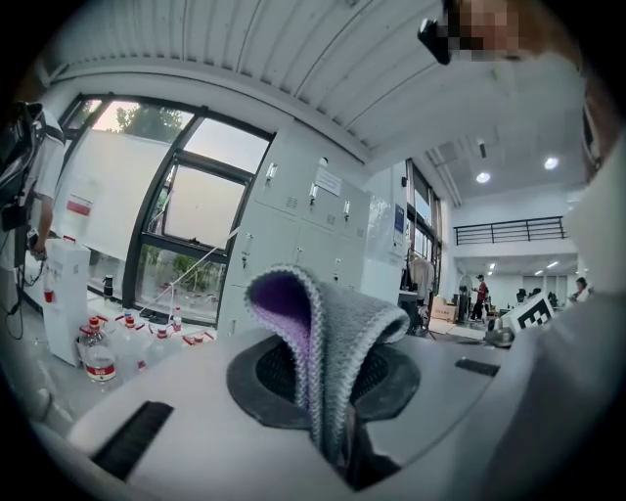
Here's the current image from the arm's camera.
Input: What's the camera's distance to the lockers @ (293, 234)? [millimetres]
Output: 844 millimetres
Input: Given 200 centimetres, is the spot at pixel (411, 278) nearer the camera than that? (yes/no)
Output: No
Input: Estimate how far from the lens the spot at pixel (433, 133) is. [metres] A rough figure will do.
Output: 1.01 metres
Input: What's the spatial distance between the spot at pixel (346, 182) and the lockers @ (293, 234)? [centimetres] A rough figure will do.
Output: 62 centimetres
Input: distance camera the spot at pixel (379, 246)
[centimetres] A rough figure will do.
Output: 131 centimetres
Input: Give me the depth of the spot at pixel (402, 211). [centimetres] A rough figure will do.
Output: 243 centimetres
